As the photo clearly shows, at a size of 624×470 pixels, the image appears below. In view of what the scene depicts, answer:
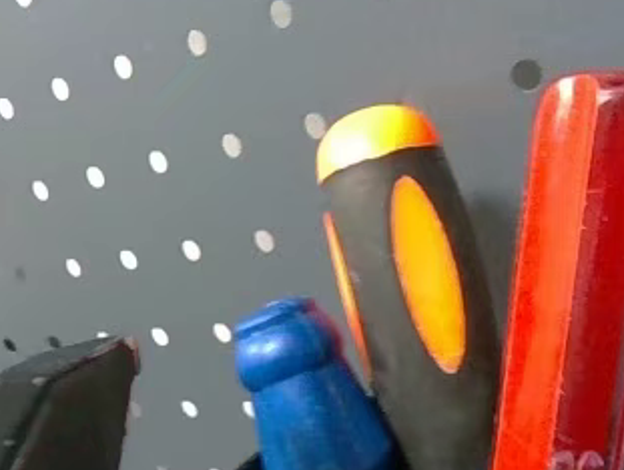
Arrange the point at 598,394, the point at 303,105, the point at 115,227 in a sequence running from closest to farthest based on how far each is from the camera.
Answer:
the point at 598,394 → the point at 303,105 → the point at 115,227

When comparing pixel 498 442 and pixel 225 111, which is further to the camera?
pixel 225 111

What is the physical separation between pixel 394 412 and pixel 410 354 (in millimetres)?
10

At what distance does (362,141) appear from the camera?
125mm

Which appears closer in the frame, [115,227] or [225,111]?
[225,111]

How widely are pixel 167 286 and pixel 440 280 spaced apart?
0.111 metres

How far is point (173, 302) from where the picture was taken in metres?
0.217

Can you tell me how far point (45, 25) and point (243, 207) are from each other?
7.0 centimetres

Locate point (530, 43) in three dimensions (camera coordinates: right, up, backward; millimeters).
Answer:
(39, 34, -142)

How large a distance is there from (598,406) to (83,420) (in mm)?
63

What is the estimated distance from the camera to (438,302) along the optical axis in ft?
0.400

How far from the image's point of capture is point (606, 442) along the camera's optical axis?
0.099 metres

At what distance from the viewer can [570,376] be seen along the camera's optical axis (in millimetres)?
101

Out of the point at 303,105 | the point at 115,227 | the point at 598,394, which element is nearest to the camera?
the point at 598,394

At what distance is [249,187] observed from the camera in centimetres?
18.8

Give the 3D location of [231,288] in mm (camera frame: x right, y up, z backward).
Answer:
(-20, -14, -203)

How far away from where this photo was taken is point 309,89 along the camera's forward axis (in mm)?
170

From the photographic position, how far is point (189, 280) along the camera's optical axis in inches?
8.28

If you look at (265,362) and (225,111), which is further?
(225,111)

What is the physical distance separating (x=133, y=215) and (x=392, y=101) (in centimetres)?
8.5

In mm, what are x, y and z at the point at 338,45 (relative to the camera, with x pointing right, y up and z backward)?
(5, 38, -163)

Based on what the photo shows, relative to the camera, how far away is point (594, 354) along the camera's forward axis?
0.318 ft

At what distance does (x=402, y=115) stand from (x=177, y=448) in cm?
15.2
